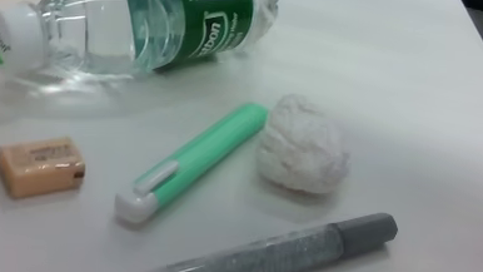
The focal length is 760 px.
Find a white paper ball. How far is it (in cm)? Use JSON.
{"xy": [302, 157], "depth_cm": 34.9}
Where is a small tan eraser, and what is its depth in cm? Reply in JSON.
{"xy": [38, 167], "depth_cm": 31.7}
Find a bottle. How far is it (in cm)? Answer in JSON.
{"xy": [130, 16], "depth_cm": 38.4}
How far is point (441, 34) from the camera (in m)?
0.570
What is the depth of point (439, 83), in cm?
49.7
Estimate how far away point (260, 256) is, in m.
0.302
